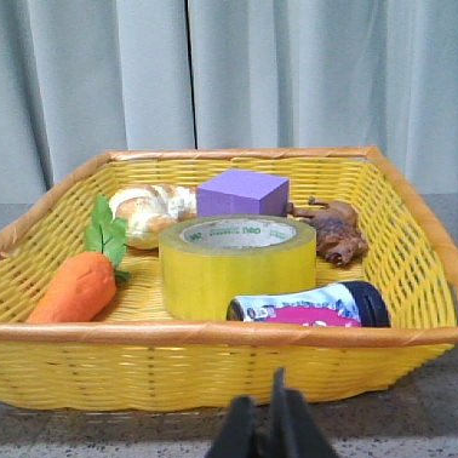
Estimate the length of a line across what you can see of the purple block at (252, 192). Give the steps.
Real size ≈ 7.9 cm
Endpoints: (196, 192), (288, 192)
Size in the image = 288 - 196 = 92 px
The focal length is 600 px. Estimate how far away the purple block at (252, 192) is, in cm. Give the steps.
Depth = focal length × real size / size in the image = 600 × 7.9 / 92 = 51.5 cm
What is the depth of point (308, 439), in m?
0.09
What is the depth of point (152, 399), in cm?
29.2
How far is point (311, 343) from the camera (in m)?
0.26
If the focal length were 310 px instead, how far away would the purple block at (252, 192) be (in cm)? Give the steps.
Depth = focal length × real size / size in the image = 310 × 7.9 / 92 = 26.6 cm
